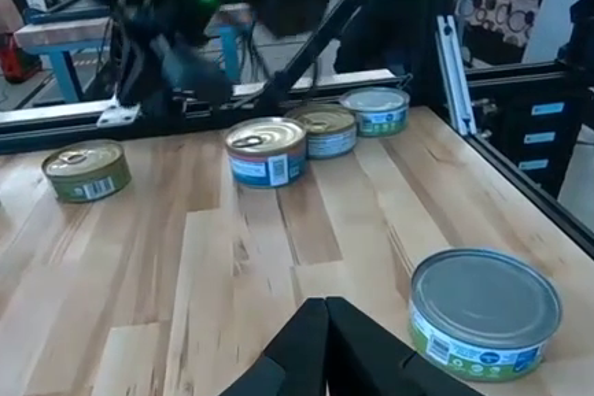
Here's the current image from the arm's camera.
I need to know whether the green-labelled tin at (85, 169) is narrow enough for fingers that open to 40 millimetres. Is it? Return JSON. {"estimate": false}
Does the green-label tuna tin at (484, 302) measure under 42 millimetres across? Return JSON. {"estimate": false}
For reaching the green-label tuna tin at (484, 302), does the green-labelled tin at (85, 169) go up or down in the picture? Return JSON. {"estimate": "down"}
The green-labelled tin at (85, 169) stays put while the green-label tuna tin at (484, 302) is moved to it. Is that move closer to the camera or farther from the camera? Return JSON. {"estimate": "farther"}
Someone wants to drag the green-label tuna tin at (484, 302) to the green-labelled tin at (85, 169). Do they drag it right or left in the picture? Return JSON. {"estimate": "left"}
